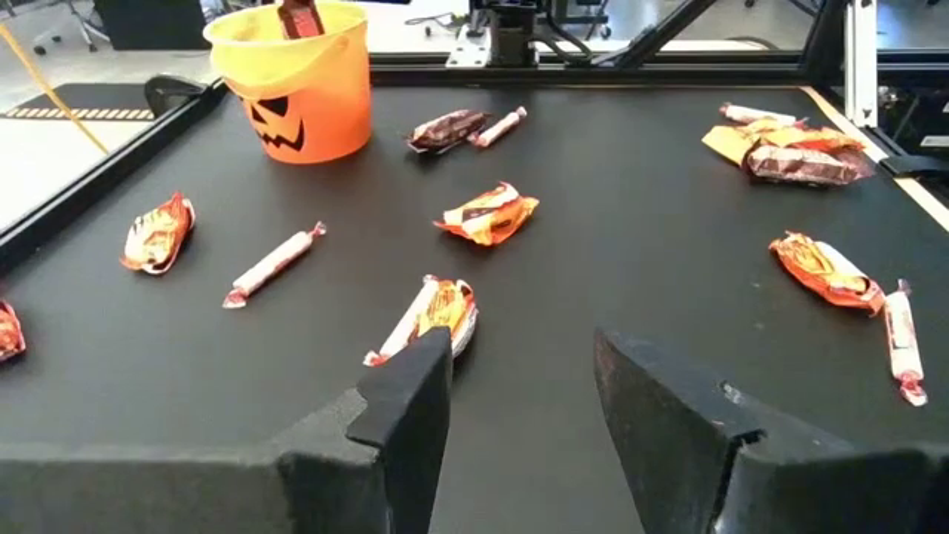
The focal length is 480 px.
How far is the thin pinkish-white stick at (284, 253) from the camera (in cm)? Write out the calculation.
Real span ≈ 9.6 cm
Edges: (223, 307), (321, 222)
Apparent span = √((321 - 223)² + (307 - 222)²) = 130 px
Depth = focal length · real span / apparent span = 480 · 9.6 / 130 = 35.4 cm
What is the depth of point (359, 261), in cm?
35.2
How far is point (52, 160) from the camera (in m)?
2.372
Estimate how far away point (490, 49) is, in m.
0.606
